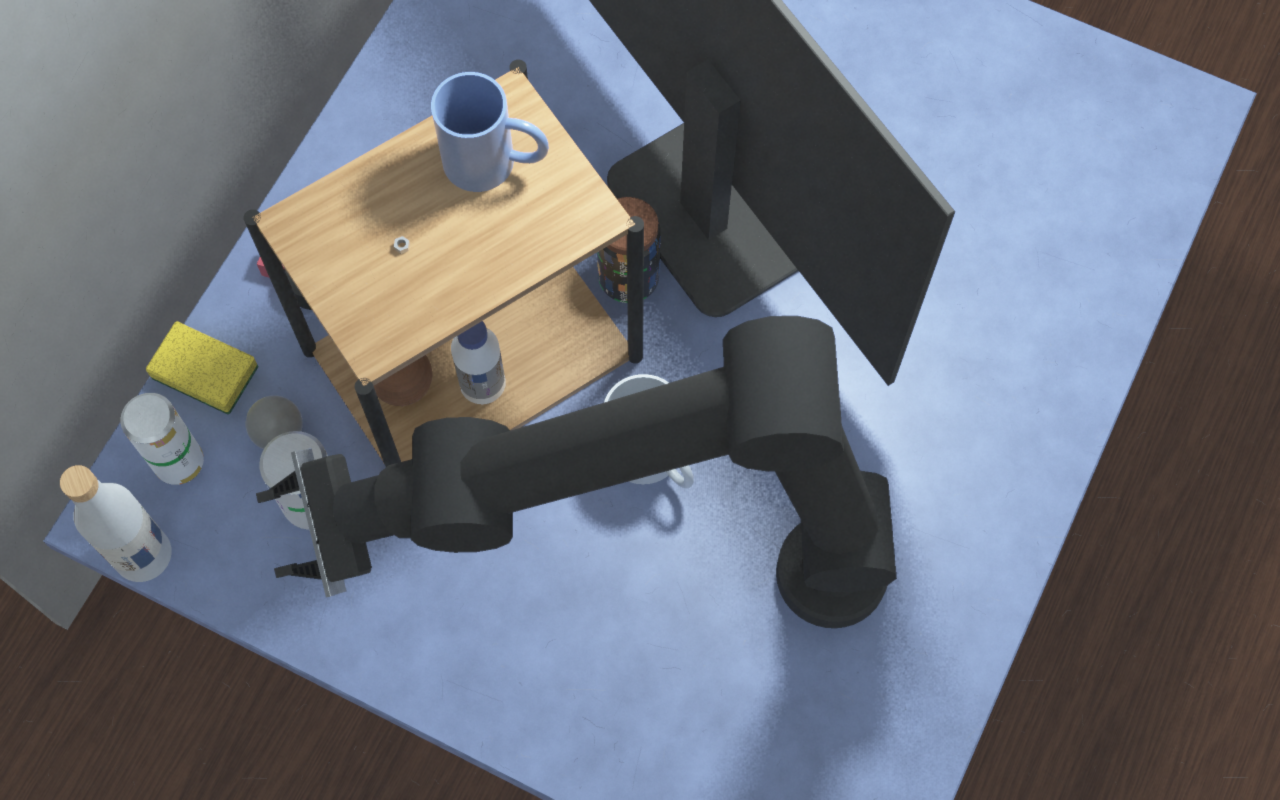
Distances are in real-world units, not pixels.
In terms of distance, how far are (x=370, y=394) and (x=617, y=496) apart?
0.373 metres

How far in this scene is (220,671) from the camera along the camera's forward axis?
2526 millimetres

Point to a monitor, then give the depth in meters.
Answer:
(781,166), 1.715 meters

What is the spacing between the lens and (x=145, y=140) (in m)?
2.142

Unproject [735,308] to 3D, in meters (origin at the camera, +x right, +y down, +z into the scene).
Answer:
(0.103, -0.099, 1.930)

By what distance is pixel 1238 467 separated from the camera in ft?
8.662

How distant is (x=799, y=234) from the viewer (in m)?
1.774

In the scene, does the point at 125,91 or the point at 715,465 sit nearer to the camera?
the point at 715,465

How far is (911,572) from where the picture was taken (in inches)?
72.02

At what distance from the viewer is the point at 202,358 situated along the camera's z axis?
1.886 meters

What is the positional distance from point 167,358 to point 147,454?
150mm

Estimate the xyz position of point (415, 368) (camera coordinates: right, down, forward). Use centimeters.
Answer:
(-23.0, -3.2, 183.4)

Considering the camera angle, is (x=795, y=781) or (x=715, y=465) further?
(x=715, y=465)

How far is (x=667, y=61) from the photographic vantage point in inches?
72.37

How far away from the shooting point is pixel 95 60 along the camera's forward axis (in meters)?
1.960

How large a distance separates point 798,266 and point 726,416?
0.515 m

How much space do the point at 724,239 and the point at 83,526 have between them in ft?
2.415

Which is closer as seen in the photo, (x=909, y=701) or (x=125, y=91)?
(x=909, y=701)
